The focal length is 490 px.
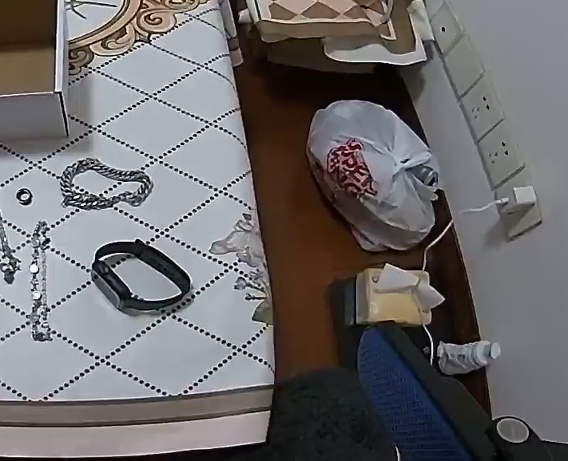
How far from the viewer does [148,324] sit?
37.3 cm

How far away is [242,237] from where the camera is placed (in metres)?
0.418

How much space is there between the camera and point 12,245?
357 mm

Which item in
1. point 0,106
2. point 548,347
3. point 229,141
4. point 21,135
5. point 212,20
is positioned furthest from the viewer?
point 548,347

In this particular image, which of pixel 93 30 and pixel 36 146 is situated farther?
pixel 93 30

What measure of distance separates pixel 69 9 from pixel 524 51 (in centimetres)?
67.4

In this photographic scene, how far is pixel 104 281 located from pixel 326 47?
65.8 centimetres

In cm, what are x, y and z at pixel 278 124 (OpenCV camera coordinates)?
(-0.8, -21.5, 100.2)

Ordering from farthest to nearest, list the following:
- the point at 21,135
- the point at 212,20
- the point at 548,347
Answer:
the point at 548,347 > the point at 212,20 > the point at 21,135

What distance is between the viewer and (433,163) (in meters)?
0.854

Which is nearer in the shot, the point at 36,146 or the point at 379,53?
the point at 36,146

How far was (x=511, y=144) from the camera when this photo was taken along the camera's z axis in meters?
0.766

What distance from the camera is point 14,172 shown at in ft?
1.237

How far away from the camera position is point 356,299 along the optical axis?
2.876ft

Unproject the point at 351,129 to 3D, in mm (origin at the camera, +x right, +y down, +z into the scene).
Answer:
(128, -182, 897)

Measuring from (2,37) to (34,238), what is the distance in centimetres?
21.4

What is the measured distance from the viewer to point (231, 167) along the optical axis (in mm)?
438

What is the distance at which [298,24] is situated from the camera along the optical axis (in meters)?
0.838

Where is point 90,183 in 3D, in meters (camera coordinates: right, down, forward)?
(-0.164, -0.040, 0.396)

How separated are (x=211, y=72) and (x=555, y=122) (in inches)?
21.01

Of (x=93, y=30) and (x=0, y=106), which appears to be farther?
(x=93, y=30)

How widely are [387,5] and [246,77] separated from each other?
0.343 metres

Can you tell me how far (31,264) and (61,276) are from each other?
2.7 centimetres
